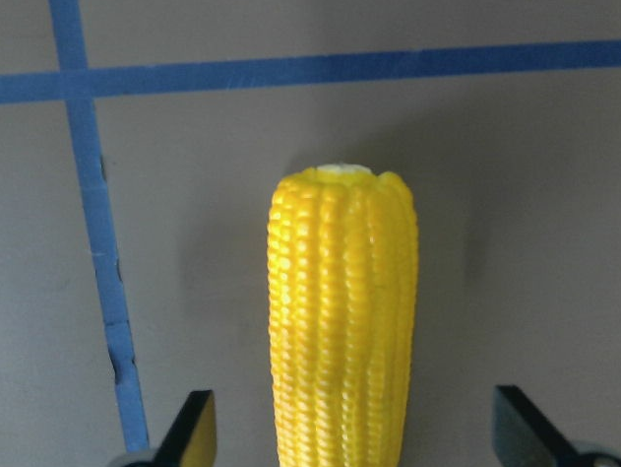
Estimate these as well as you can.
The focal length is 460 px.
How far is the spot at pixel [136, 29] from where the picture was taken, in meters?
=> 0.161 m.
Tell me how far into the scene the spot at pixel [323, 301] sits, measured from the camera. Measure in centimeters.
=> 14.2 cm.
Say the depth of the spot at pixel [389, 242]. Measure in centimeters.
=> 14.2 cm.
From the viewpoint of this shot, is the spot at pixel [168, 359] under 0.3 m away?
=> Yes.
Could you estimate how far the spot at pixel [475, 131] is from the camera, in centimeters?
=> 17.5 cm.
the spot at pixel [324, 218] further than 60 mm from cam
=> Yes.
